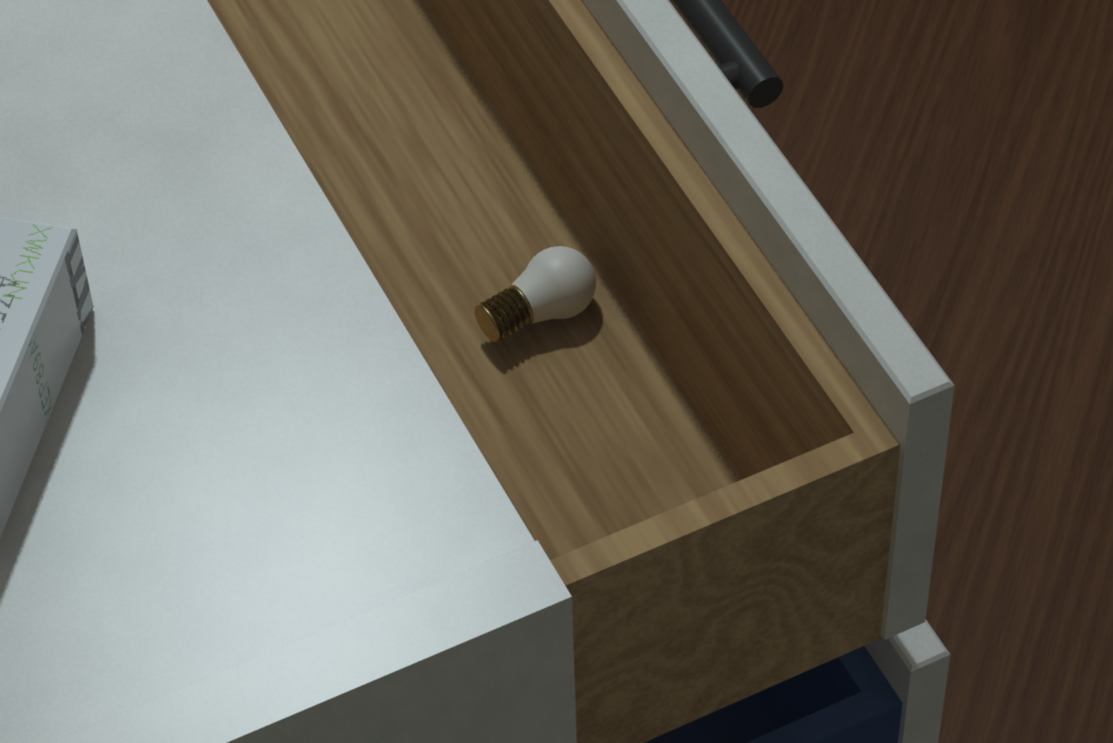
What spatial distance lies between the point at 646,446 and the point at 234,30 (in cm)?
20.1

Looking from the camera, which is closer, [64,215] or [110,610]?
[110,610]

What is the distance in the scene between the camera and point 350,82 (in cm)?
91.8

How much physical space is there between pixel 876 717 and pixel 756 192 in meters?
0.156

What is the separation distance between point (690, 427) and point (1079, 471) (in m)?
0.641

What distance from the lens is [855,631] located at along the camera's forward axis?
785 mm

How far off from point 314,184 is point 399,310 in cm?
13.1

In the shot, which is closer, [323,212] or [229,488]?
[229,488]

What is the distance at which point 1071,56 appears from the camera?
63.27 inches

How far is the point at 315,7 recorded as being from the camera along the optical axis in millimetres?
938

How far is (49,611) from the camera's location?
66.0cm

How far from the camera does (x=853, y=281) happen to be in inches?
29.01

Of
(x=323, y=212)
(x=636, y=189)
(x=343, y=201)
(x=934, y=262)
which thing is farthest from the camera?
(x=934, y=262)

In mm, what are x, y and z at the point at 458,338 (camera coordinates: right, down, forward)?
(-27, -9, 855)

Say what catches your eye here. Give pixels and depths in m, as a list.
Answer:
- bulb (540, 293): 0.844 m

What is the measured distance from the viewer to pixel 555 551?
0.809 meters

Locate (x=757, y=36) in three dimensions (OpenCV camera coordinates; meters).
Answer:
(0.106, -0.176, 1.622)

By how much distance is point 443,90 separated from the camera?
0.915 m
